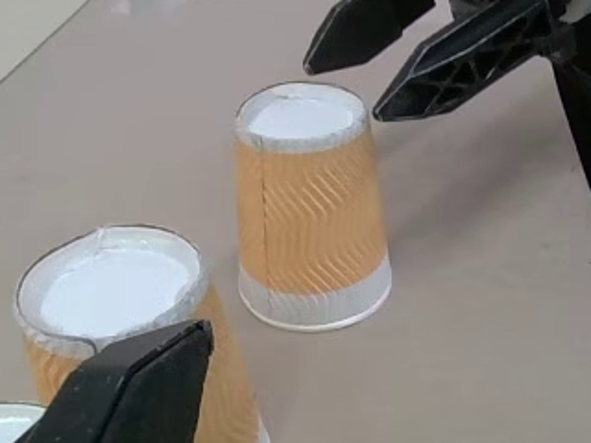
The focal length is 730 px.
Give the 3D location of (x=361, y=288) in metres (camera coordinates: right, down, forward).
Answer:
(0.028, 0.029, 0.307)

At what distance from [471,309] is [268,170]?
0.349 ft

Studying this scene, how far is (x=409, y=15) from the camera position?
343mm

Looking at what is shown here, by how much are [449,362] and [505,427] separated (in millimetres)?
38

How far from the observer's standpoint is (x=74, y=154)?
1.507ft

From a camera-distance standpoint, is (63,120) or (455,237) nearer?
(455,237)

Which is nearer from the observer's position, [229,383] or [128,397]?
[128,397]

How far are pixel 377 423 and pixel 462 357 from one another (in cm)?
4.8

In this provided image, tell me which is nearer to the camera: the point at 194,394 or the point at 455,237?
the point at 194,394

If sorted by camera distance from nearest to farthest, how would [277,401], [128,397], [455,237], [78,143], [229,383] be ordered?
[128,397] → [229,383] → [277,401] → [455,237] → [78,143]

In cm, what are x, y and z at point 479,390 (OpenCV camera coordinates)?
(7.0, 6.5, 26.9)

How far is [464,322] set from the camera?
0.30 m

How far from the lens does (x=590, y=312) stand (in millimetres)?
299

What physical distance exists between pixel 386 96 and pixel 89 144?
0.24 meters

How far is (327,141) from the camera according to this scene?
0.900ft

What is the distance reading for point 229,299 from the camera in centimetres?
33.0

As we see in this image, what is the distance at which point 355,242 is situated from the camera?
0.973 feet

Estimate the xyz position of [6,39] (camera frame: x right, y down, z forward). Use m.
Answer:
(-0.230, -0.145, 0.637)

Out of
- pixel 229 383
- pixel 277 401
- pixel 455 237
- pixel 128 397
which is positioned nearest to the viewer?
pixel 128 397

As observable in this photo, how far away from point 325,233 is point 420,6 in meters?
0.13

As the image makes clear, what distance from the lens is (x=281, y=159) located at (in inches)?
10.88

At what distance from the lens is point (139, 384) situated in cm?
7.9

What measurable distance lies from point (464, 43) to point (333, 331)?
126 mm
